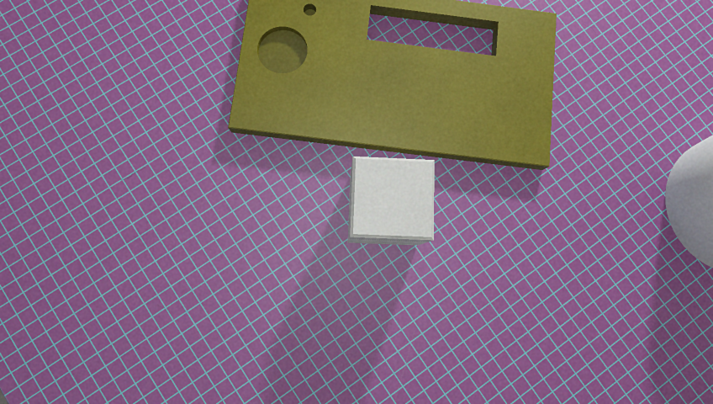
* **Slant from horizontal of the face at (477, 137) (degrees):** 0
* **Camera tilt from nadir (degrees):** 9
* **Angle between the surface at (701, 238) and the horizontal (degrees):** 83
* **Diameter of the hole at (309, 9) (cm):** 0.8
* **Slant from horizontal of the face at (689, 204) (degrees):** 83
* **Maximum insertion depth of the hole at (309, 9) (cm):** 0.6
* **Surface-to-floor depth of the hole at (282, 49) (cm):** 0.5
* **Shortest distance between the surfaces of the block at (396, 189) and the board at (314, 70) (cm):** 1.5
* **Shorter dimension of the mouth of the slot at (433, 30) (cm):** 2.4
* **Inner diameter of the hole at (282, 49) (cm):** 3.1
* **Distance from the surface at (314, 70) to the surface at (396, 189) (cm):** 10.2
